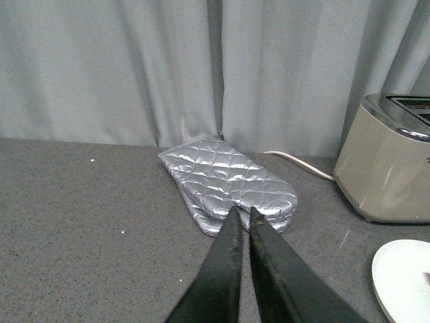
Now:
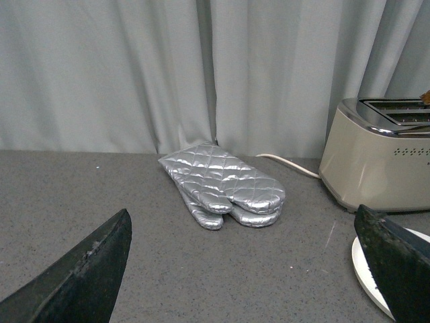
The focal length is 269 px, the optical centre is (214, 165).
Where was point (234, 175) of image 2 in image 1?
[240, 176]
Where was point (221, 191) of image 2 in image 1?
[226, 193]
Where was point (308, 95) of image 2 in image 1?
[326, 88]
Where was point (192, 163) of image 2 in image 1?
[195, 160]
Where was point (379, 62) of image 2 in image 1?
[408, 54]
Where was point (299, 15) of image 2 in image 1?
out of view
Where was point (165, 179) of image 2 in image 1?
[165, 176]
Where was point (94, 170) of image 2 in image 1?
[88, 163]
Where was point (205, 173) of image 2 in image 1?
[209, 171]
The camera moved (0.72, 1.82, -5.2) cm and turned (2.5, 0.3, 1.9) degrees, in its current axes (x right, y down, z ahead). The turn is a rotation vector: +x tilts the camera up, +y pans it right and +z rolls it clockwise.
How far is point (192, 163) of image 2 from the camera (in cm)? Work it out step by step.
Match in image 1: (195, 160)
Lens distortion: small
Corrected for the turn = (195, 160) rotated by (-2.5, -0.3, -1.9) degrees = (194, 172)
Shift in y = 172 - 163 = 9 px, too small to triangulate
Depth: about 59.1 cm
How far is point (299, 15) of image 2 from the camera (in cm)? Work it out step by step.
Match in image 1: out of view, so can't triangulate
Depth: about 51.1 cm
